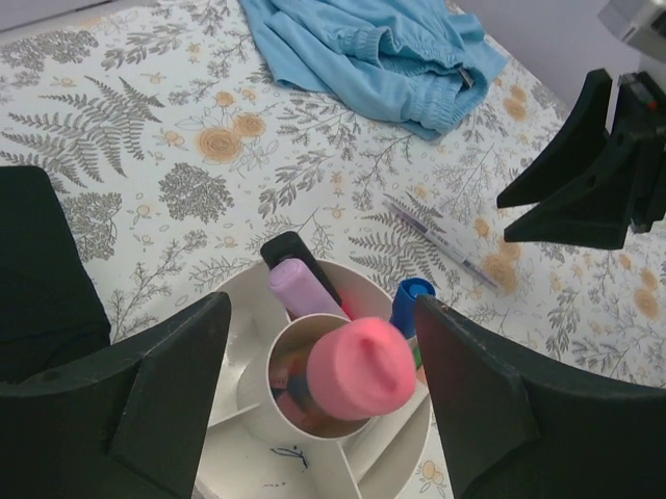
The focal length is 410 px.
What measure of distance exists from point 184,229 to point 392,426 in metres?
0.220

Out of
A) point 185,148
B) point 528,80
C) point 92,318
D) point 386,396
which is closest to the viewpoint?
point 386,396

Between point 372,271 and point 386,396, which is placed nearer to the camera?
point 386,396

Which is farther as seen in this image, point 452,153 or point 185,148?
point 452,153

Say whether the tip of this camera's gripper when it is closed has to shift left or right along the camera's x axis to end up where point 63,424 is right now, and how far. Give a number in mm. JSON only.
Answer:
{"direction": "left", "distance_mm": 35}

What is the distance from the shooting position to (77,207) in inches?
12.28

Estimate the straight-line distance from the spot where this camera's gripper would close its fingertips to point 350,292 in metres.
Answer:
0.117

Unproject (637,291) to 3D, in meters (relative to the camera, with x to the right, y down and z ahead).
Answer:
(0.385, 0.047, 0.497)

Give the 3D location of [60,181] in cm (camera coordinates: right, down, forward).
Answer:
(-20.7, -5.6, 31.6)

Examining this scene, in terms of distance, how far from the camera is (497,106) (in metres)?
0.562

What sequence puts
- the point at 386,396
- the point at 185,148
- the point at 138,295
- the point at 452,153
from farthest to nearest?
1. the point at 452,153
2. the point at 185,148
3. the point at 138,295
4. the point at 386,396

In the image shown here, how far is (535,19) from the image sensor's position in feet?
2.024

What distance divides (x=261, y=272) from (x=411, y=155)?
0.932 feet

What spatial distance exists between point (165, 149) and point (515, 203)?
1.023 ft

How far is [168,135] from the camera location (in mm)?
366

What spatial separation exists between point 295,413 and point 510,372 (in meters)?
0.137

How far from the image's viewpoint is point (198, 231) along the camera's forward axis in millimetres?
337

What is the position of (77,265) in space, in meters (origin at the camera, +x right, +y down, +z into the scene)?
(-0.169, 0.008, 0.276)

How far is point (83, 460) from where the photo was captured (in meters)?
0.063

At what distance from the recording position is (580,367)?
415 millimetres

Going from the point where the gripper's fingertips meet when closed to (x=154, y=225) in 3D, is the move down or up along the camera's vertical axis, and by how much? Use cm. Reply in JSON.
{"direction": "up", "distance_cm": 4.1}

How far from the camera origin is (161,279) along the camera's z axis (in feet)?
1.020

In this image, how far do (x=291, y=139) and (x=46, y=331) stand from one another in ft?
0.882

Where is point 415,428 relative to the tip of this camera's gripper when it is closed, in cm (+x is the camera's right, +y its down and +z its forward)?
(5.3, 8.2, 8.1)

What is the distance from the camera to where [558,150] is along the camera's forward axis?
0.317 m

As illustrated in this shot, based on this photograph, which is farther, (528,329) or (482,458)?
(528,329)

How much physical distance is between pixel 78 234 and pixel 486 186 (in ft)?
1.386
